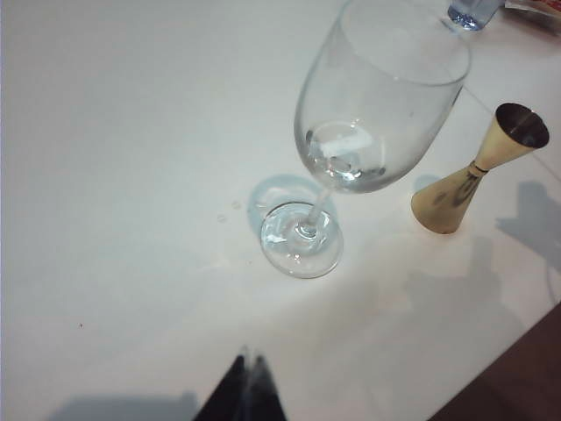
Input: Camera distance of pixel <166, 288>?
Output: 0.302 m.
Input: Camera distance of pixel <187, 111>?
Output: 0.397 m.
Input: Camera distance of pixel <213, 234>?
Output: 0.333 m.
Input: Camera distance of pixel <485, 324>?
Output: 0.342 m.
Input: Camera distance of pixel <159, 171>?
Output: 0.354 m.
